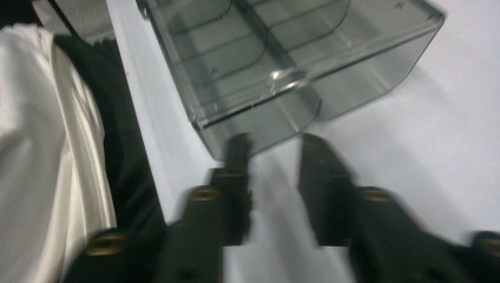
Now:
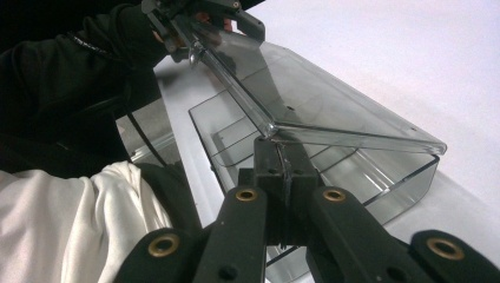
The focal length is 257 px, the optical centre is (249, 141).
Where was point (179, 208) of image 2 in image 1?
[108, 87]
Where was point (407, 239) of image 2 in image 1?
[370, 126]
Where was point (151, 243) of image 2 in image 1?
on the gripper
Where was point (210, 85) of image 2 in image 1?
out of view
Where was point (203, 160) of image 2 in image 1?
[141, 25]
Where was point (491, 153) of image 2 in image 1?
[471, 52]
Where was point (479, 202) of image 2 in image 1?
[448, 96]
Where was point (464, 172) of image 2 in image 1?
[440, 68]
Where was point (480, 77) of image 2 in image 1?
out of view
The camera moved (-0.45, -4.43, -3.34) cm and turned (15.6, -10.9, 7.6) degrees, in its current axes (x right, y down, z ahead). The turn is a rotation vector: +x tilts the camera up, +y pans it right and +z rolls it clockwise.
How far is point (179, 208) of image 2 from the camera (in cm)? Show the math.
In image 1: (108, 87)
Lens distortion: small
Without the rotation = (108, 87) rotated by (-15.6, 10.9, -7.6) degrees = (167, 174)
Shift in y = 174 - 208 = -34 px
Pixels from centre = 174 - 141 = 33 px
Depth = (focal length × move down - pixels from centre × move ahead) / shift = (257 × (-4.43) - 33 × (-3.34)) / (-34) = (-1138.51 - (-110.22)) / (-34) = -1028.29 / (-34) = 30.2 cm
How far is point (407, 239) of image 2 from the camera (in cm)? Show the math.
In image 1: (370, 126)
Lens distortion: small
Without the rotation = (370, 126) rotated by (-15.6, 10.9, -7.6) degrees = (440, 177)
Shift in y = 177 - 239 = -62 px
Pixels from centre = 177 - 141 = 36 px
Depth = (focal length × move down - pixels from centre × move ahead) / shift = (257 × (-4.43) - 36 × (-3.34)) / (-62) = (-1138.51 - (-120.24)) / (-62) = -1018.27 / (-62) = 16.4 cm
